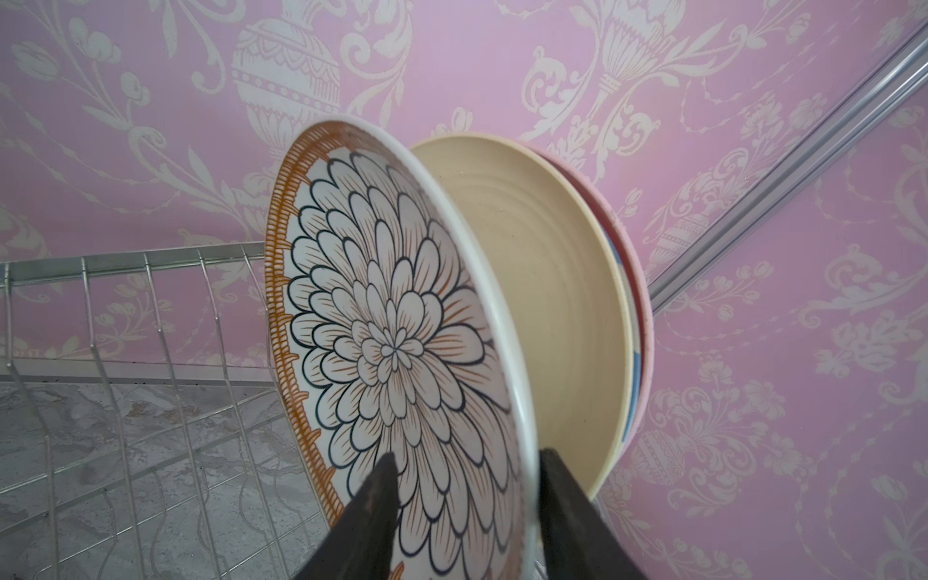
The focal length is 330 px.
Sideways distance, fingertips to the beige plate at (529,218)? Estimate: 30 mm right.
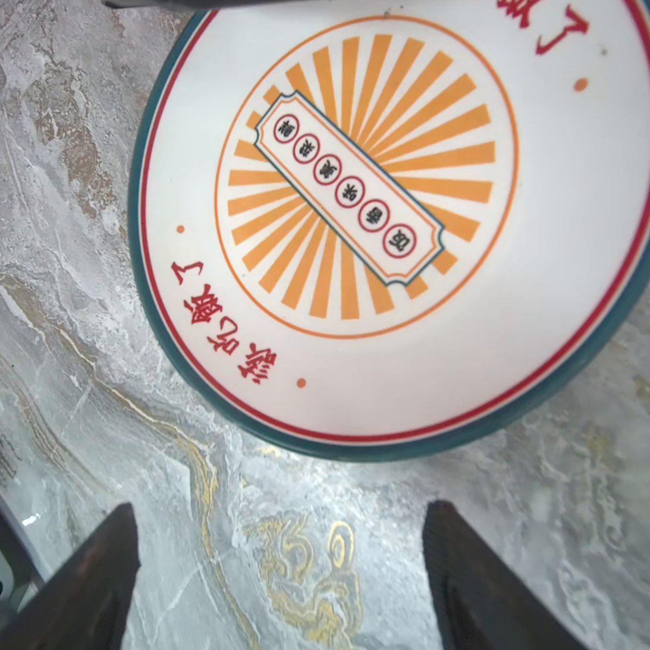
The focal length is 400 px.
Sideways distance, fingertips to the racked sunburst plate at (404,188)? Estimate: 50 mm right.
